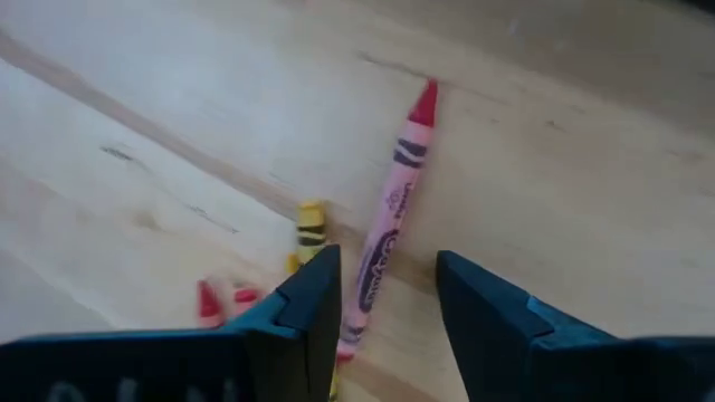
(1) How far is the surface at column 479, row 238 from where the picture was taken? In m, please. A rough figure will do. Answer in JSON.
Solution: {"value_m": 0.11}
(2) Distance from the surface at column 635, row 313 to the surface at column 355, row 367? In m, please. A rough figure will do. Answer in JSON.
Solution: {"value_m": 0.09}
(3) Give me the range from the camera to the surface at column 638, row 178. In m, please. A rough figure will do. Answer in JSON.
Solution: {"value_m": 0.09}
(4) Measure the straight-line distance from the surface at column 479, row 238 to the surface at column 638, row 178. In m, please. A rough figure will do. Answer in JSON.
Solution: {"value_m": 0.04}
(5) I need to know which of the surface at column 28, row 226 and the surface at column 355, row 367 is farther from the camera. Answer in JSON.
Solution: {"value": "surface at column 28, row 226"}
(6) From the surface at column 28, row 226, how far is the surface at column 320, row 184? In m, please. A rough figure will do. Answer in JSON.
Solution: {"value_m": 0.16}
